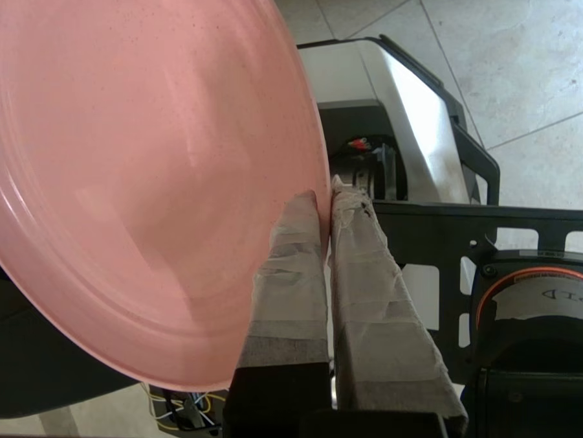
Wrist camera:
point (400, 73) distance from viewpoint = 0.630 m
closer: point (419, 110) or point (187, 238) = Point (187, 238)
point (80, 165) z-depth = 0.217 m
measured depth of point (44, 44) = 0.190 m
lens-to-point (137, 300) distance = 0.221 m
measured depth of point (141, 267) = 0.224 m
